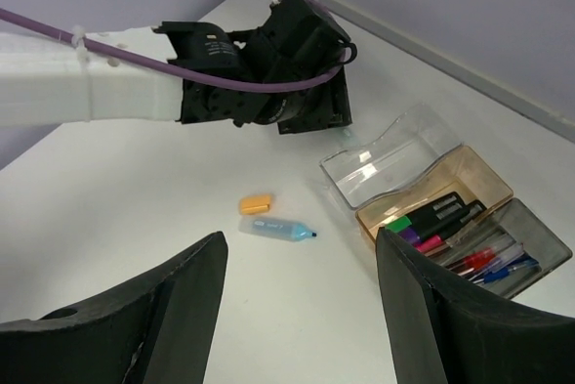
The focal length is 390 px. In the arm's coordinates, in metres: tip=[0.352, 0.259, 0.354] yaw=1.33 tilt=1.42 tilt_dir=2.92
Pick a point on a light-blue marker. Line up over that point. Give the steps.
Light-blue marker: pixel (269, 227)
Spot straight below the gripper: (350, 358)
Gap right in the picture ≈ -0.095 m
Gap up in the picture ≈ 0.157 m
Picture right, in the arm's axes = (cos(yaw), sin(yaw)) = (cos(1.33), sin(1.33)) = (0.238, 0.971)
Picture up, in the arm's axes = (-sin(yaw), cos(yaw)) = (-0.971, 0.238)
Move = gap right · picture right + gap up · picture up = -0.095 · (0.238, 0.971) + 0.157 · (-0.971, 0.238) = (-0.175, -0.055) m
Target = tip + move = (0.352, 0.259) + (-0.175, -0.055) = (0.177, 0.204) m
Distance to move = √((-0.175)² + (-0.055)²) = 0.183 m
Already lined up (within 0.02 m)? 0.183 ≥ 0.02, so no
